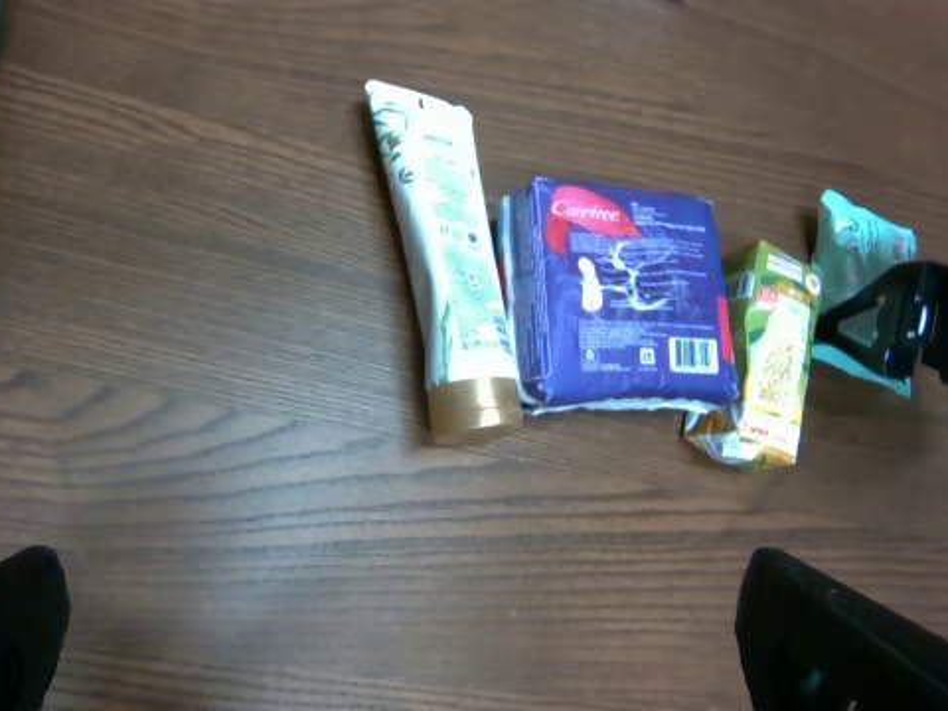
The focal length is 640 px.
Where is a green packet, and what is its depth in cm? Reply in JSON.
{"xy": [747, 433], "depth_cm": 37.0}
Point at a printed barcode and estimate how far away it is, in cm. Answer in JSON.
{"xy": [694, 352], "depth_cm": 35.0}
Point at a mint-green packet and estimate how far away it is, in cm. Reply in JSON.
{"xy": [866, 245], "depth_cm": 44.5}
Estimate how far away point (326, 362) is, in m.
0.353
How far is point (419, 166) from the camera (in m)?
0.358
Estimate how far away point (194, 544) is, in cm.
31.3
